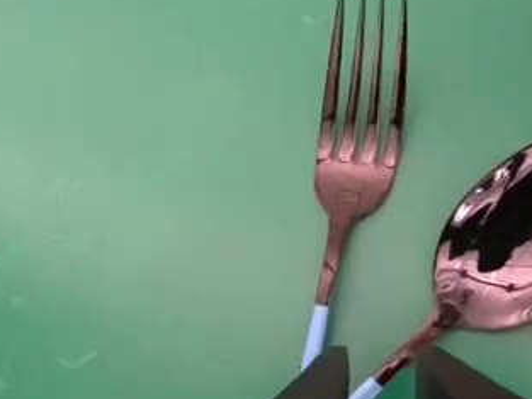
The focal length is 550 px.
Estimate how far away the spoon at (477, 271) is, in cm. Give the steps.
Real span ≈ 2.9 cm
Edge pixels: (440, 234), (529, 323)
Span in pixels = √((529 - 440)² + (323 - 234)²) = 126 px
Distance from the camera = focal length · real span / span in pixels = 550 · 2.9 / 126 = 12.7 cm
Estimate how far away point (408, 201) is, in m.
0.15
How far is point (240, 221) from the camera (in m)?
0.16
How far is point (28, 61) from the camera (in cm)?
18.3
